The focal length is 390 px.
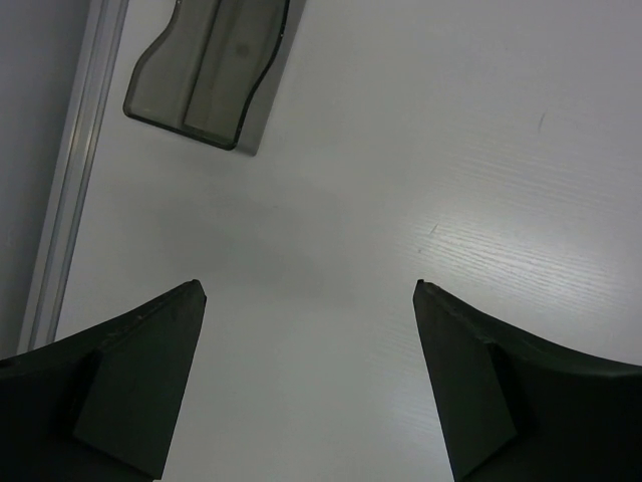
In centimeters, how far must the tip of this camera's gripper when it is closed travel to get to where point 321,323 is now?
17.7

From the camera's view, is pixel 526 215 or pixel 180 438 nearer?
pixel 526 215

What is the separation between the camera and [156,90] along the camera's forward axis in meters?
0.277

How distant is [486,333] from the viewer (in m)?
0.091

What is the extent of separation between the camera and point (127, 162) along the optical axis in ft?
1.058

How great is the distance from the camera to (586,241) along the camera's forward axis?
11.70 inches

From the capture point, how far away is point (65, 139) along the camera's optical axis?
0.331 meters

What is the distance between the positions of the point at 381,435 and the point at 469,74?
0.293 meters

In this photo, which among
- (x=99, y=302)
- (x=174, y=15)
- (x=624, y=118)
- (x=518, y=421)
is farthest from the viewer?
(x=99, y=302)

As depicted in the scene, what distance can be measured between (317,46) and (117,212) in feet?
0.692

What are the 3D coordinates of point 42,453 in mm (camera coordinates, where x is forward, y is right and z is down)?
(67, -48, 36)

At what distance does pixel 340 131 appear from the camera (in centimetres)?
30.6

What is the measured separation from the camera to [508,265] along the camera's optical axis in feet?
0.995

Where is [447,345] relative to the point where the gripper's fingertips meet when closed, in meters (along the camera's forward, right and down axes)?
(-0.037, 0.042, 0.011)

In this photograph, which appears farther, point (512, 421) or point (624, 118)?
point (624, 118)

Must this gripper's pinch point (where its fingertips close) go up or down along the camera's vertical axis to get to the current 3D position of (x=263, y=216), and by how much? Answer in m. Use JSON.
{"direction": "up", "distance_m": 0.039}

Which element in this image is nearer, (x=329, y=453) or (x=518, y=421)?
(x=518, y=421)

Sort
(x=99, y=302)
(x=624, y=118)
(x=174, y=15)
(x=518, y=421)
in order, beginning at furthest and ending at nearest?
(x=99, y=302)
(x=624, y=118)
(x=174, y=15)
(x=518, y=421)

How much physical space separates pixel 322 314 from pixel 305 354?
0.120ft

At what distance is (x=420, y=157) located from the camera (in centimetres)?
30.3

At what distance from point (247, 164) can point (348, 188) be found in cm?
8.3

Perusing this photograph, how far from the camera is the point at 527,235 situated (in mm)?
300

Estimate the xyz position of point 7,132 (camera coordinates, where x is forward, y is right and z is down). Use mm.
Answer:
(352, -287, -99)

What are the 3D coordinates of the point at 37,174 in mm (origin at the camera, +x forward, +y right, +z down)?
(395, -291, -68)

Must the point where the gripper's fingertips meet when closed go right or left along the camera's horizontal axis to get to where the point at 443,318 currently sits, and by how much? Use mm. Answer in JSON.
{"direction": "right", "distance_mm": 42}

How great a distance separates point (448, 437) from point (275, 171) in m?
0.242

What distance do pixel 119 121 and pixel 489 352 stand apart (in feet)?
1.100
